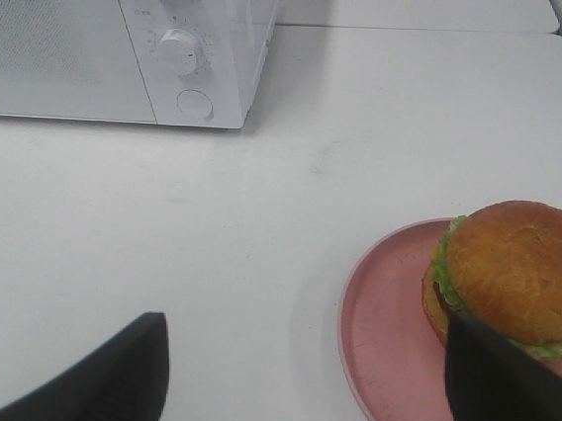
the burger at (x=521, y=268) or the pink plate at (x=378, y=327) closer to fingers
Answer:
the burger
